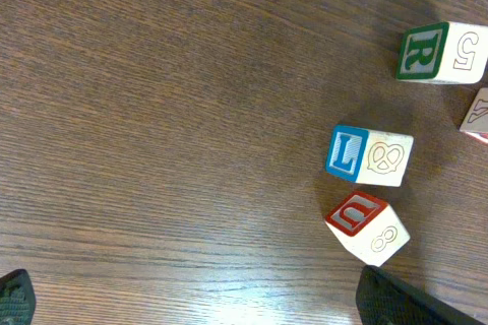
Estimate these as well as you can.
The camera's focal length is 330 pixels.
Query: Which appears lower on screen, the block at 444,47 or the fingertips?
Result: The fingertips.
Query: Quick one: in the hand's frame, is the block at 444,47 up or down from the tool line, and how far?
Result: Up: 5.4 cm.
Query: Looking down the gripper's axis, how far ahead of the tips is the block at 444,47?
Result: About 11.5 cm.
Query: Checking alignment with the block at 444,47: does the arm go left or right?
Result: Right.
